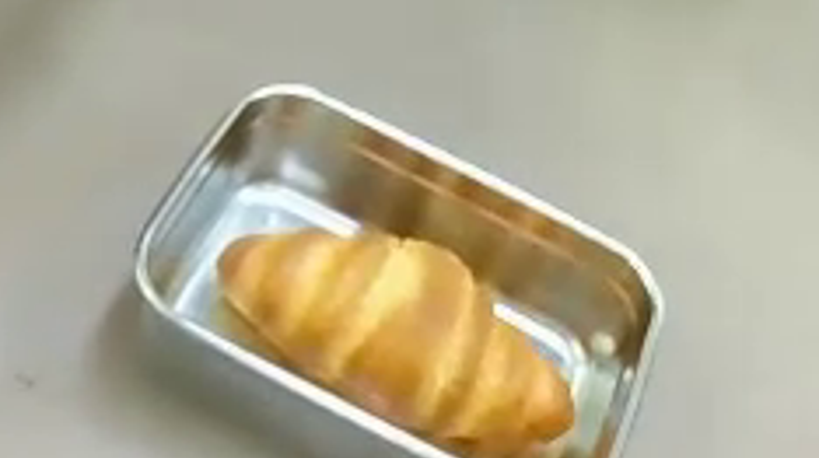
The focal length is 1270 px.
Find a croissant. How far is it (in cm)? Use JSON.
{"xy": [383, 319], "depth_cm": 45.6}
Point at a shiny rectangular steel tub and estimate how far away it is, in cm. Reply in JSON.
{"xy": [295, 162], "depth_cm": 50.8}
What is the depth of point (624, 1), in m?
0.666
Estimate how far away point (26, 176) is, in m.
0.515
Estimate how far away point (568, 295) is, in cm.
49.0
